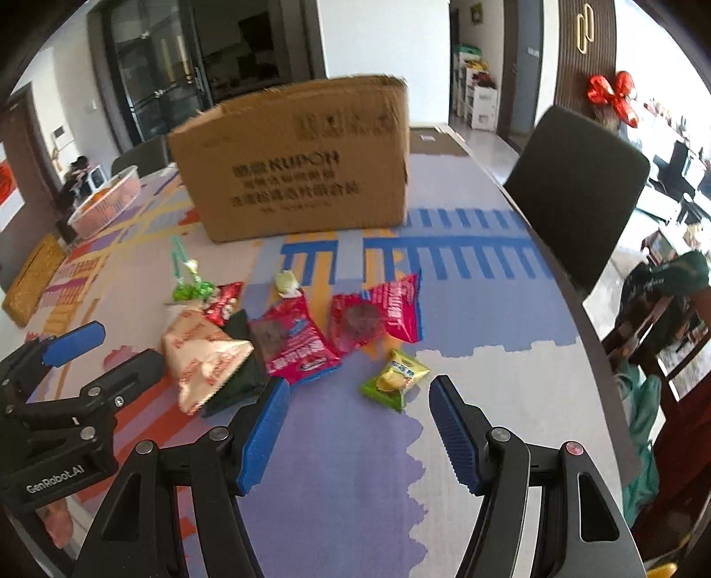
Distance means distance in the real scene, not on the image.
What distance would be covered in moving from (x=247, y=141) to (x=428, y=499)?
30.6 cm

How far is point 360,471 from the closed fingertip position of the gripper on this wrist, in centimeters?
6.8

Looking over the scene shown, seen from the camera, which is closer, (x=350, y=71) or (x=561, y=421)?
(x=561, y=421)

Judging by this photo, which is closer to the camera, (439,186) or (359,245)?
(359,245)

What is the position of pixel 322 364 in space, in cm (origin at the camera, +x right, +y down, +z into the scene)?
(-2.5, 4.0, 18.1)

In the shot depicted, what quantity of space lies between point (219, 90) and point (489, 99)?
337.0 cm

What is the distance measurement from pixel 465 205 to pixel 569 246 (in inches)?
16.38

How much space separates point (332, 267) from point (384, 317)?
0.100 metres

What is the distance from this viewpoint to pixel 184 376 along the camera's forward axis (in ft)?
0.492

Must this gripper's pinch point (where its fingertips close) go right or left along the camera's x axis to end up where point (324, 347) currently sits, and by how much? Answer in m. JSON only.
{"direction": "left", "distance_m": 0.025}

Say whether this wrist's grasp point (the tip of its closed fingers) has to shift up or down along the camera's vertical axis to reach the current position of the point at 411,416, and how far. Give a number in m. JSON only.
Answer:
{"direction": "down", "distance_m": 0.036}

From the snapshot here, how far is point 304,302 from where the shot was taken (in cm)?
21.6

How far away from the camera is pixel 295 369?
0.585 feet

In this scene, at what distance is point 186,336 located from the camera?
16.1cm

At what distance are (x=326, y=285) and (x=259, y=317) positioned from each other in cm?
6.6

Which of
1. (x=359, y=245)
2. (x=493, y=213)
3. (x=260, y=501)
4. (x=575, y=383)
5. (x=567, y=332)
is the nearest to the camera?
(x=260, y=501)

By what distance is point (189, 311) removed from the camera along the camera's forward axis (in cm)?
18.4

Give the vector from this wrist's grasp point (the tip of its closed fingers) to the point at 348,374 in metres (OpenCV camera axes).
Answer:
(-0.009, 0.011, 0.061)

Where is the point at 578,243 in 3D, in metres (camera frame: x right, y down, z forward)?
(0.506, -0.145, 0.473)

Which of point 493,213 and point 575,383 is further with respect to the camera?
point 493,213

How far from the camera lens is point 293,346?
18.8cm

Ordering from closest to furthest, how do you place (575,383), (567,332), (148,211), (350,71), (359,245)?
(575,383), (567,332), (359,245), (148,211), (350,71)

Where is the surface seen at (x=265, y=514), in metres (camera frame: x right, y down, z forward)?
(-0.060, 0.132, 0.129)

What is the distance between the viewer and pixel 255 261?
0.273 metres

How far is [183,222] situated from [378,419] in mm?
402

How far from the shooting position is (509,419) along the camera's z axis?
0.156 metres

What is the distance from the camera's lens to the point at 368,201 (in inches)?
10.08
